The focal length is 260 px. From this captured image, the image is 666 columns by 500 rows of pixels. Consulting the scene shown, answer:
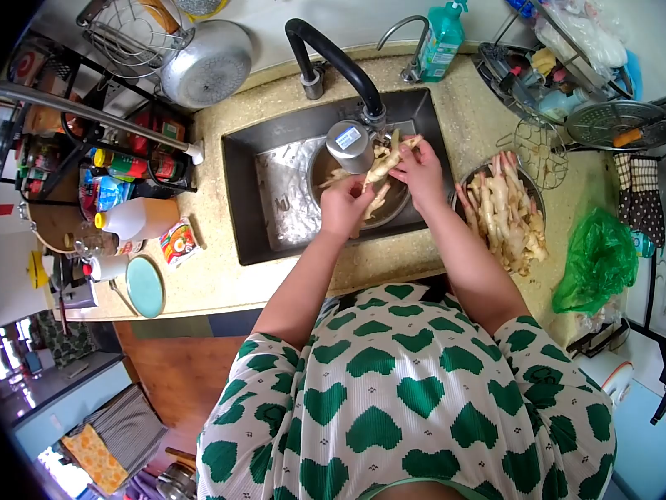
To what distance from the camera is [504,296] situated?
316mm

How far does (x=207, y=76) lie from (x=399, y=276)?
58.6cm

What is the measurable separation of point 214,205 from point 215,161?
0.118m

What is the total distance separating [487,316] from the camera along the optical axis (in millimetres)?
330

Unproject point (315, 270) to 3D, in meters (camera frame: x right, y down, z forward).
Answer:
(-0.030, 0.034, 0.428)

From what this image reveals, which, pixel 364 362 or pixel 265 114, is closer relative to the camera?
pixel 364 362

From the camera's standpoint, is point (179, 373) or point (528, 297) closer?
point (528, 297)

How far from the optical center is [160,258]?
25.68 inches

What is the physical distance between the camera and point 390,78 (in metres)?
0.526

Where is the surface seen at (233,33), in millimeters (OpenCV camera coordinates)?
(-194, -383, 315)

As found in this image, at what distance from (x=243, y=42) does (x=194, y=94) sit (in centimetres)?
13.4

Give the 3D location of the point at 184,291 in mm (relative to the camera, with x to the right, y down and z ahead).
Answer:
(-431, 123, 649)

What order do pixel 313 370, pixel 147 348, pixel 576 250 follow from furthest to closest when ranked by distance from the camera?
pixel 147 348 > pixel 576 250 > pixel 313 370

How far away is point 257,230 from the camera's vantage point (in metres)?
0.849

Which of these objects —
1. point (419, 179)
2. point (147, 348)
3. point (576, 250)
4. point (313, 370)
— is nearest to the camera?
point (313, 370)

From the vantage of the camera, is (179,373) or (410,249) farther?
(179,373)

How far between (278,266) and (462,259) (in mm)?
413

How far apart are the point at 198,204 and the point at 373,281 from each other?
49.9cm

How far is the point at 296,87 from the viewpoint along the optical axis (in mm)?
557

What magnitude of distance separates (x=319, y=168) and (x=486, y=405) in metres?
0.678

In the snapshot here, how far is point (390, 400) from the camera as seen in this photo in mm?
208

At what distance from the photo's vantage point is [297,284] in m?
0.407

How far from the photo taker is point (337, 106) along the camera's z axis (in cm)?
60.5
